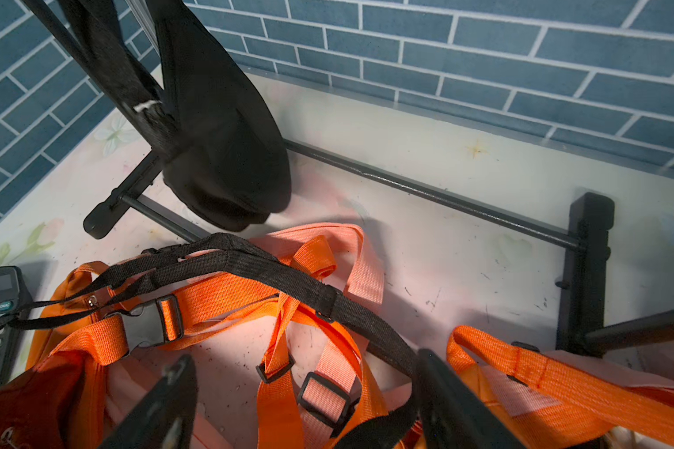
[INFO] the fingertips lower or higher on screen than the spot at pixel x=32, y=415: Higher.
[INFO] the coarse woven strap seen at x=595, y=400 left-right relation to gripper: Right.
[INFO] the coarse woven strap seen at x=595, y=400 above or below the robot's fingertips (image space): Below.
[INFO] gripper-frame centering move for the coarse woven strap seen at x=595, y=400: 21.9 cm right, then 13.8 cm down.
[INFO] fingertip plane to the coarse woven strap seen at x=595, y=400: 7.2 cm.
